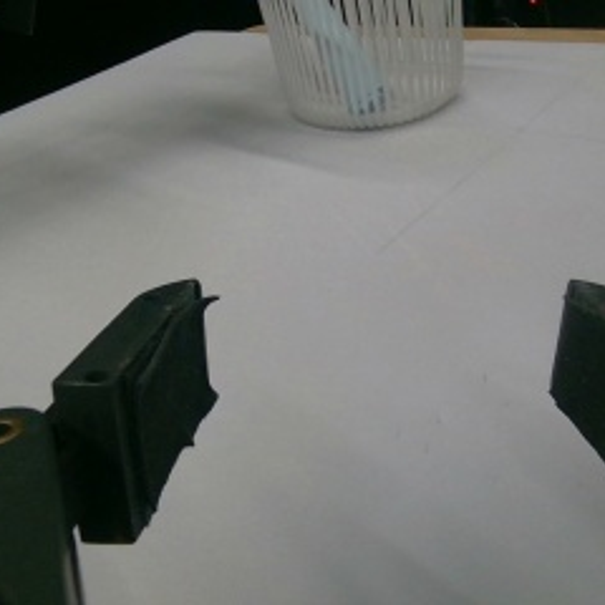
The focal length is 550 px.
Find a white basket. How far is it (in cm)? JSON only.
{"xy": [369, 54], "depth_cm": 31.3}
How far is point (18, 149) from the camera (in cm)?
44.6
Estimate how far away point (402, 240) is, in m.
0.25
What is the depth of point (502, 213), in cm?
25.0
